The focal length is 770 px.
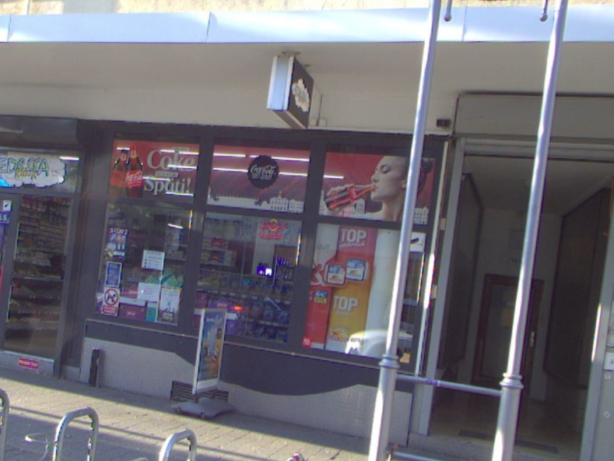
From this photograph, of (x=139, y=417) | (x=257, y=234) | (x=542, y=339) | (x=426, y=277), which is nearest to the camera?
(x=139, y=417)

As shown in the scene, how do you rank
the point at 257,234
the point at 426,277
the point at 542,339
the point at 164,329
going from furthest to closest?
the point at 257,234 → the point at 542,339 → the point at 164,329 → the point at 426,277

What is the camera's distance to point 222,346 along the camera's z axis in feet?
29.2

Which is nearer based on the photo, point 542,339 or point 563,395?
point 563,395

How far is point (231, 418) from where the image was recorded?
28.2 ft

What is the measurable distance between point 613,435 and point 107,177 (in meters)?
6.35

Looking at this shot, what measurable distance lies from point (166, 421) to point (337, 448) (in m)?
1.78

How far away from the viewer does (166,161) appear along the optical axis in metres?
9.43

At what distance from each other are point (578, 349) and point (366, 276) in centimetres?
386

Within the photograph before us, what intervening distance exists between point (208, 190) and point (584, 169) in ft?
14.3

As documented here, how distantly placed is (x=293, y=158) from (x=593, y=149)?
308 cm

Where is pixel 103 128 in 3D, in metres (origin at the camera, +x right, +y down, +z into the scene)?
(-2.61, -1.26, 9.69)

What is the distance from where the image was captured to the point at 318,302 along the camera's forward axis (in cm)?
886

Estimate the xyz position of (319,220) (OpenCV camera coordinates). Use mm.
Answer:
(114, -100, 8845)

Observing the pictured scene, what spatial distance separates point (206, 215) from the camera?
9.24 meters

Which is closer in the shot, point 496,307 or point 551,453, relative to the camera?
point 551,453

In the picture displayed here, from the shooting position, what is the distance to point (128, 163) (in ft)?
31.4

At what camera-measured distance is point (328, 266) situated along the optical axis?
886cm

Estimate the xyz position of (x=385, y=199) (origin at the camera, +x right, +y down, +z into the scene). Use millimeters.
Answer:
(824, -315, 8694)

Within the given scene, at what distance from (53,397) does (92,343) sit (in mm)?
1261

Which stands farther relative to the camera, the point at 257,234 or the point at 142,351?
the point at 257,234

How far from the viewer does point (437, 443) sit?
8.29 meters

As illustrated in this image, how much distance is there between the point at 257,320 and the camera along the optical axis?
10.2 m
